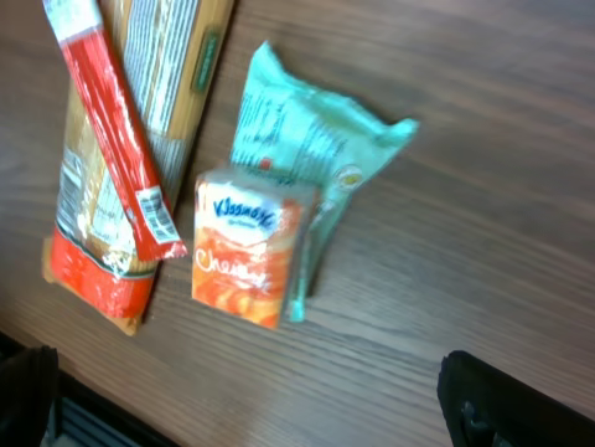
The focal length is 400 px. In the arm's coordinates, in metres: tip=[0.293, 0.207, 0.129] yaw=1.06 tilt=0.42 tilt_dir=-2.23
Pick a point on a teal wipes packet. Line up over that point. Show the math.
Teal wipes packet: at (311, 138)
Where the gripper would land: (355, 202)
Gap right in the image ~ -0.018 m
Gap up in the image ~ 0.036 m
Image right, in the arm's axes = (cos(yaw), sin(yaw)) = (cos(1.06), sin(1.06)) = (0.489, 0.872)
Image up, in the arm's axes = (-sin(yaw), cos(yaw)) = (-0.872, 0.489)
Move = gap right * image right + gap up * image up = -0.018 * (0.489, 0.872) + 0.036 * (-0.872, 0.489) = (-0.040, 0.002) m
Target = tip + move = (0.293, 0.207) + (-0.040, 0.002) = (0.253, 0.209) m
Distance to move = sqrt((-0.040)**2 + 0.002**2) = 0.040 m
Lined up already (within 0.02 m)? 0.040 >= 0.02, so no
